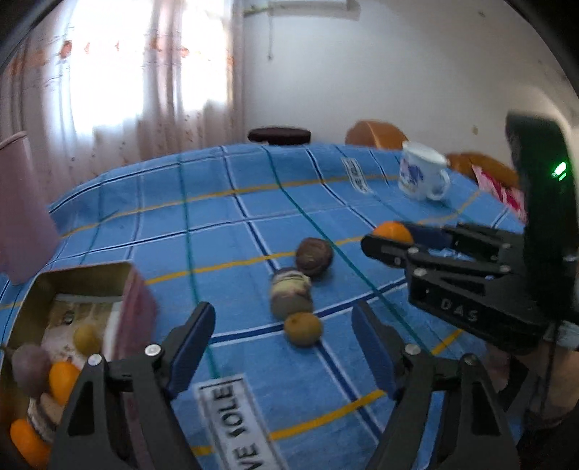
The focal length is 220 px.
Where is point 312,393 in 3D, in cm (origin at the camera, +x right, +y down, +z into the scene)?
(1.9, 9.6, 12.1)

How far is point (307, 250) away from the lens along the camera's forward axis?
20.5 cm

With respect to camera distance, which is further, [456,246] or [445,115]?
[445,115]

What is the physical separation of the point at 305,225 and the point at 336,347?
0.535ft

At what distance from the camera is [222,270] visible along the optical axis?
20.9 cm

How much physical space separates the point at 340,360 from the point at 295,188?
28.2 cm

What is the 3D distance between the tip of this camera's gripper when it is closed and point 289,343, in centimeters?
4.2

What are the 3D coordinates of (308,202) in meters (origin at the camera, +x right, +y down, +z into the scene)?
(0.038, -0.067, 0.324)

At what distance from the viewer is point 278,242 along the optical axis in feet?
0.80

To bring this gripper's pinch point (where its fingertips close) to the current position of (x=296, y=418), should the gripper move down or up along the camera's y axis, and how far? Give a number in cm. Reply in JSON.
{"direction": "down", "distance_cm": 7.1}

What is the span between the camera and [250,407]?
4.38 inches

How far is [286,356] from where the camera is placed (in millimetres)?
144

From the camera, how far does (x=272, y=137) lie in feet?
5.96

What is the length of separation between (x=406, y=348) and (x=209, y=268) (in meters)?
0.18

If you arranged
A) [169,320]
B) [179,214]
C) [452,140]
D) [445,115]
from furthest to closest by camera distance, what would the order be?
[452,140]
[445,115]
[179,214]
[169,320]

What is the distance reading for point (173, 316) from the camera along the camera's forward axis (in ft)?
0.53

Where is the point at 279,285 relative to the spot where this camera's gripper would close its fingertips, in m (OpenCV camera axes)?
(-0.002, -0.006, 0.032)

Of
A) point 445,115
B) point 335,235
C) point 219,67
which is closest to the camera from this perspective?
point 335,235

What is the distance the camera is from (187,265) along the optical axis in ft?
0.69

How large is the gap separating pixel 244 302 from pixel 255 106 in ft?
8.30

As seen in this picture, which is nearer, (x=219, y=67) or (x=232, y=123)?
(x=219, y=67)

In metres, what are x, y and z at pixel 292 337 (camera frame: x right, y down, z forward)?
(0.007, 0.063, 0.145)

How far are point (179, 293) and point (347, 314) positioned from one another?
14.8 cm

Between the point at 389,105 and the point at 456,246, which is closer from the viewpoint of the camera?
the point at 456,246

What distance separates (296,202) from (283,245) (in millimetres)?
104

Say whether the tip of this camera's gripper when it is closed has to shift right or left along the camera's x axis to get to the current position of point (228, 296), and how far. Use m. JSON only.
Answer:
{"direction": "left", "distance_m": 0.047}

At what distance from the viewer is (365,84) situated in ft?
5.74
